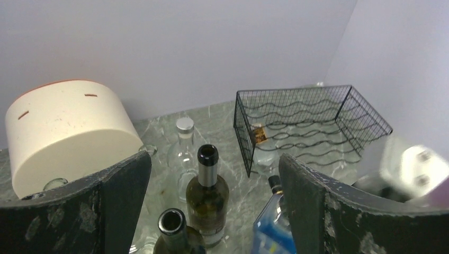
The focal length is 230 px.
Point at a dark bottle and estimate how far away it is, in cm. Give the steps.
Location: (208, 190)
Endpoints: (186, 196), (228, 196)
Span in the image = 228 - 186 = 42 px
Real span ≈ 7.0 cm
Depth = focal length × real span / span in the image = 230 × 7.0 / 42 = 38.3 cm
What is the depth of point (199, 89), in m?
0.772
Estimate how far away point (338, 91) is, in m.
0.917
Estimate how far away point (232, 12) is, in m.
0.639
